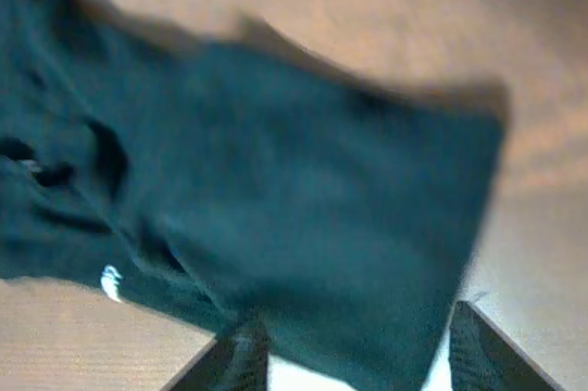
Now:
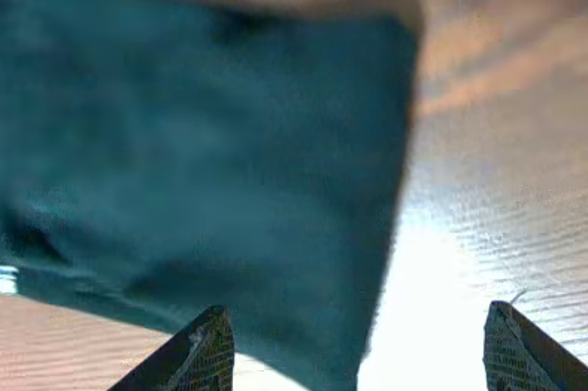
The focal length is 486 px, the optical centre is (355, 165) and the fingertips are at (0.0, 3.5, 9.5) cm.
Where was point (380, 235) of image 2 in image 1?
[453, 284]
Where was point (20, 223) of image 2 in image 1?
[150, 233]
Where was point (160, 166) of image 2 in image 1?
[282, 204]
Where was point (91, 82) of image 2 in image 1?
[235, 130]
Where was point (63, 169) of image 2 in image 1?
[199, 194]
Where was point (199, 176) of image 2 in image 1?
[315, 217]
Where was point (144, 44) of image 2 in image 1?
[284, 106]
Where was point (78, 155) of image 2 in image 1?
[214, 186]
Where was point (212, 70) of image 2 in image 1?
[339, 136]
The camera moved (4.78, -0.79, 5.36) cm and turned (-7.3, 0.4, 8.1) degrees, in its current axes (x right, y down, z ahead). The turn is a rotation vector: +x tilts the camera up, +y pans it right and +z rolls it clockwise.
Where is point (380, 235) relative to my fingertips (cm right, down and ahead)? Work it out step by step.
In image 1: (453, 284)
Lens distortion: small
With the camera's turn undone = (453, 284) rotated by (7.3, -0.4, -8.1) degrees = (459, 206)
Shift in x = 459 - 380 = 79 px
Pixels from centre = 459 - 355 = 104 px
Depth = (focal length · move right - pixels from centre · move ahead) / shift = (486 · 4.78 - 104 · 5.36) / 79 = (2323.08 - 557.44) / 79 = 1765.64 / 79 = 22.3 cm
Right of the camera = (x - centre x) · depth / focal length = (380 - 355) · 22.3 / 486 = 1.1 cm
Down from the camera = (y - centre y) · depth / focal length = (235 - 165) · 22.3 / 486 = 3.2 cm
Offset = (right, down, depth) - fingertips = (1.1, 3.2, 22.3) - (0.0, 3.5, 9.5) = (1.1, -0.3, 12.8) cm
Is that point where the fingertips would close? no
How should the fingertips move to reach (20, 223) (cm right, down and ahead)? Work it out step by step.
In image 1: (150, 233)
Lens distortion: small
With the camera's turn undone = (150, 233) rotated by (7.3, -0.4, -8.1) degrees = (156, 199)
Shift in x = 156 - 20 = 136 px
Pixels from centre = 156 - 355 = -199 px
Depth = (focal length · move right - pixels from centre · move ahead) / shift = (486 · 4.78 - (-199) · 5.36) / 136 = (2323.08 - (-1066.64)) / 136 = 3389.72 / 136 = 24.9 cm
Right of the camera ≈ -17.4 cm
Down from the camera ≈ 3.0 cm
Offset = (right, down, depth) - fingertips = (-17.4, 3.0, 24.9) - (0.0, 3.5, 9.5) = (-17.4, -0.5, 15.4) cm
Is that point where the fingertips would close? no
